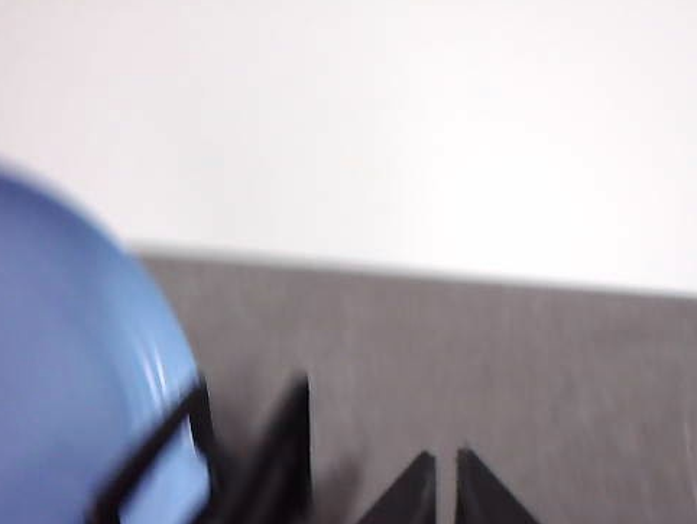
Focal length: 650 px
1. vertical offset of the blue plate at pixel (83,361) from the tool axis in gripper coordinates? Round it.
3 inches down
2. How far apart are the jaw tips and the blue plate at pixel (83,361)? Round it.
about 11 inches
